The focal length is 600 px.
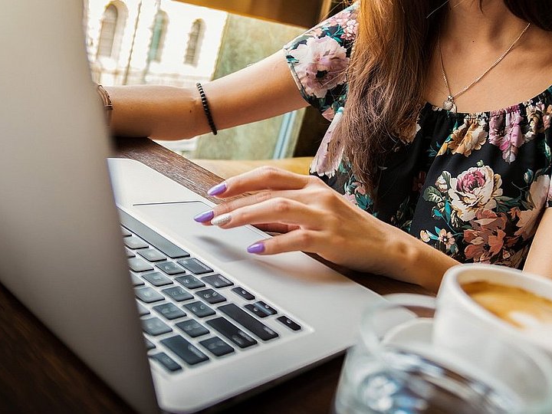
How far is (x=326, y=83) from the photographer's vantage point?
113cm

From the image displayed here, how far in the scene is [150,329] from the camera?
1.18 feet

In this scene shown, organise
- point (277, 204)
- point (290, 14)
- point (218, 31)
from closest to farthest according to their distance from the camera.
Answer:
point (277, 204)
point (290, 14)
point (218, 31)

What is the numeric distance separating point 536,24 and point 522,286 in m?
0.78

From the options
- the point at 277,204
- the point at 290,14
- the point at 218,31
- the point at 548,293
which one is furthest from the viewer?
the point at 218,31

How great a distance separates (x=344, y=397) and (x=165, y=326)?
132 mm

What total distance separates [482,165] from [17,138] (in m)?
0.80

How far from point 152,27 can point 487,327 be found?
10.0 feet

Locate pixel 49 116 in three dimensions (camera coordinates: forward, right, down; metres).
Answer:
(0.26, -0.10, -0.04)

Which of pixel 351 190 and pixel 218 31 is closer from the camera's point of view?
pixel 351 190

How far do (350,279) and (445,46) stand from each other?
639 millimetres

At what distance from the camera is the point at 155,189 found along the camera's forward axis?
0.66m

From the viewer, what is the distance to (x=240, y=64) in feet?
9.50

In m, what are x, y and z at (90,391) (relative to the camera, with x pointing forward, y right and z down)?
(0.32, -0.10, 0.10)

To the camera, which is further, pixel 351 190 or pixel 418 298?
pixel 351 190

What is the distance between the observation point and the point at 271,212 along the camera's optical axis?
0.59m

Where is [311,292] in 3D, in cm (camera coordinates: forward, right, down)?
(50, 3, 7)

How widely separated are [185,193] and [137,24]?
251cm

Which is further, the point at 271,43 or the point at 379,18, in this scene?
the point at 271,43

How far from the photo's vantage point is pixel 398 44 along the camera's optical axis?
1.00m

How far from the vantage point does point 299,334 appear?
0.42 metres

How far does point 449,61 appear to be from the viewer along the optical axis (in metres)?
1.04

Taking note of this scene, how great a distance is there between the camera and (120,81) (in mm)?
3026
